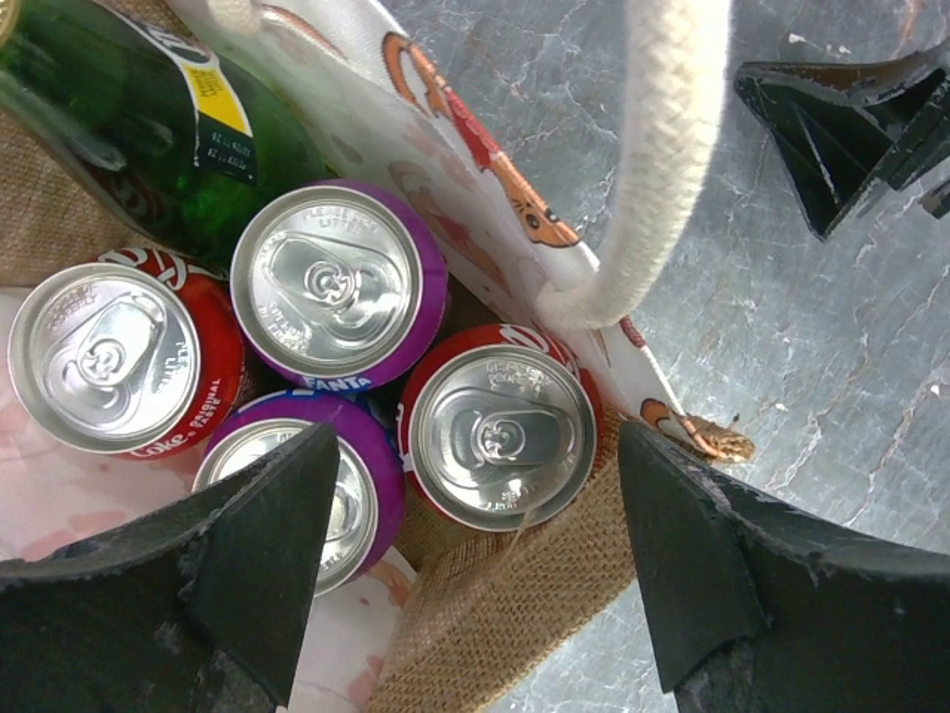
pointing line of jaws within 4 centimetres of the green bottle
Answer yes or no.

No

In this wrist-cam shot, is the purple Fanta can seen at column 367, row 511 on the left or the right side of the fingers?

For the purple Fanta can seen at column 367, row 511, it's left.

Are the gripper fingertips closer than 5 centimetres to the red cola can seen at column 129, row 355? Answer yes or no.

No

Approach-axis distance from fingertips to the green bottle, please. Report lengths in centimetres. Round it.

Around 5 centimetres to go.

